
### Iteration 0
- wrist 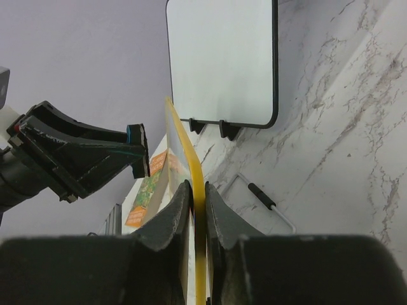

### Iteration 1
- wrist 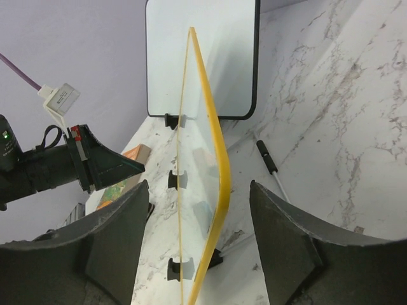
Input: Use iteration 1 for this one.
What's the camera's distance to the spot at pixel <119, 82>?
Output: 31.3in
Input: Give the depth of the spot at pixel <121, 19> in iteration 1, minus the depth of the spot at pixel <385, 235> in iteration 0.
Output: 21.9in
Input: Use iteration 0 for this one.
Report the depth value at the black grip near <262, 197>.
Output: 12.0in
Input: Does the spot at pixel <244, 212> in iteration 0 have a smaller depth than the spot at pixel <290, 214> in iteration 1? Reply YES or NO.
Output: NO
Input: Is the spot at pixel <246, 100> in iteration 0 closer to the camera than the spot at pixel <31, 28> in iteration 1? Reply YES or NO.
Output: YES
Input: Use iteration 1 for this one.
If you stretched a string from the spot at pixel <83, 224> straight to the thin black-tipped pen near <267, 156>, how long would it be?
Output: 10.2in
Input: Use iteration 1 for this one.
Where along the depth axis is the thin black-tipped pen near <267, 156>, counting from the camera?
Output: 12.3in
